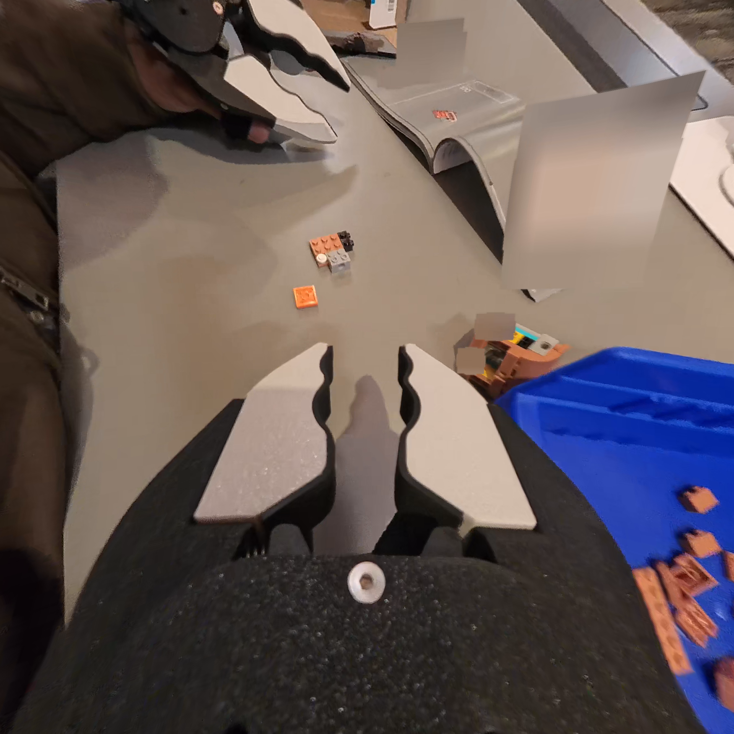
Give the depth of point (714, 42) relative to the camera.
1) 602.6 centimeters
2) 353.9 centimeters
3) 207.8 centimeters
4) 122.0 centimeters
3
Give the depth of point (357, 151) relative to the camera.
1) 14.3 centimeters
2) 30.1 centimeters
2
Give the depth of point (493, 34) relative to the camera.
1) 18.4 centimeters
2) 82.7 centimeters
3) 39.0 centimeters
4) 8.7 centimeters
3
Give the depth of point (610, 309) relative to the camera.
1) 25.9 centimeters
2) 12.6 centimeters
1
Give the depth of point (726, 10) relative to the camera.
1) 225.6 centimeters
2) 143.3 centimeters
1
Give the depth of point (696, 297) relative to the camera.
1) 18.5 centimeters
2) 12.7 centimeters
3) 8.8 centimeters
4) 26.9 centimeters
4
